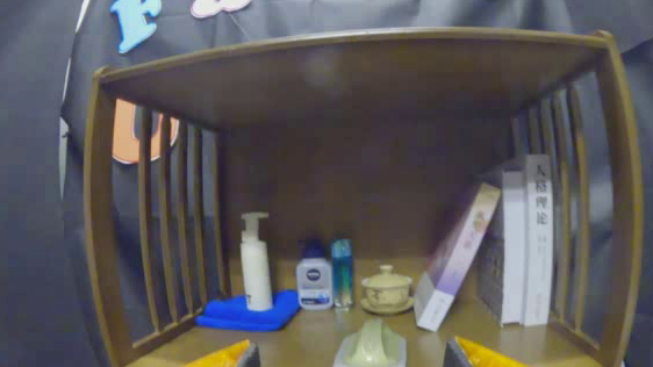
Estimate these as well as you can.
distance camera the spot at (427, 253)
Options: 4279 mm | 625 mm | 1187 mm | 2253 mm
625 mm
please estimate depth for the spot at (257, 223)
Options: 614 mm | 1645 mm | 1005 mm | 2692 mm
614 mm
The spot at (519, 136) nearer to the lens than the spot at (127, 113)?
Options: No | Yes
Yes
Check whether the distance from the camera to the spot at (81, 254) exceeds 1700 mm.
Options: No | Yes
No
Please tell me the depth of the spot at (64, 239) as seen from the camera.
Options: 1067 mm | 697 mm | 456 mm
1067 mm
